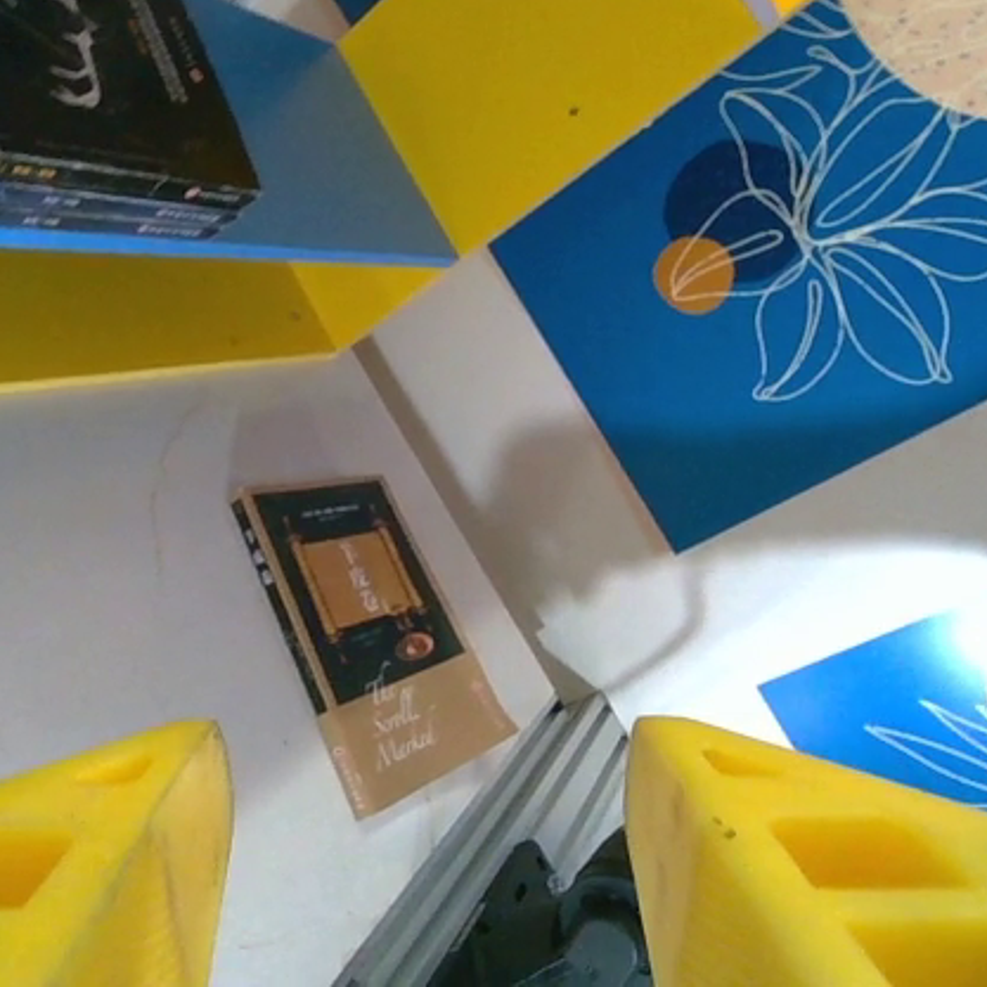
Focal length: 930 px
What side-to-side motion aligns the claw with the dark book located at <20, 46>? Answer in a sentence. Measured left/right from the fingertips, the dark book located at <20, 46> sits 14.9 cm to the left.
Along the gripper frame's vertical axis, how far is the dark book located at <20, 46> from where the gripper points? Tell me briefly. Move 4.8 cm up.
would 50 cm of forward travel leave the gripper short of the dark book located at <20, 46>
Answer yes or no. No
